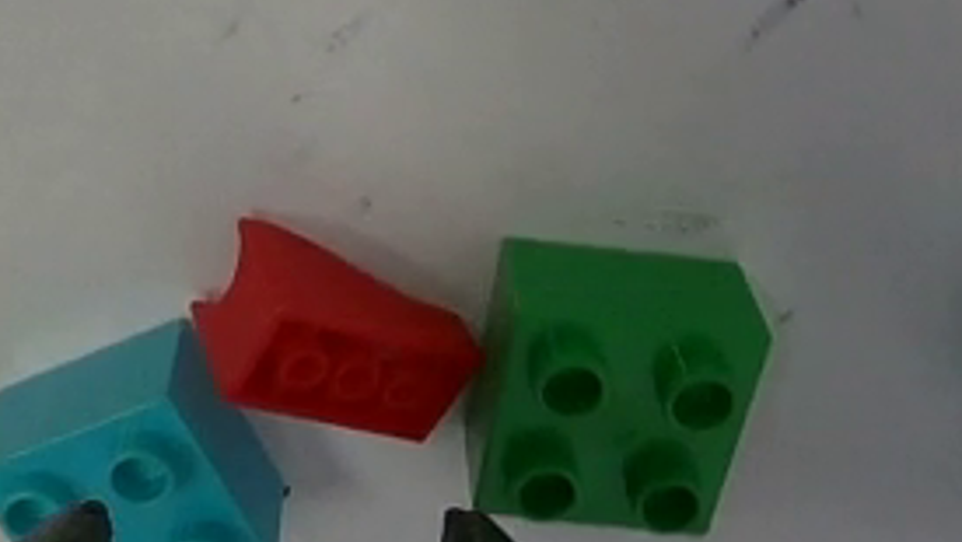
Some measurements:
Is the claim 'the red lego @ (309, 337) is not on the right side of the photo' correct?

yes

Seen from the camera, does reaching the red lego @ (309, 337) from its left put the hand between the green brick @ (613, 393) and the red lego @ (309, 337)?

no

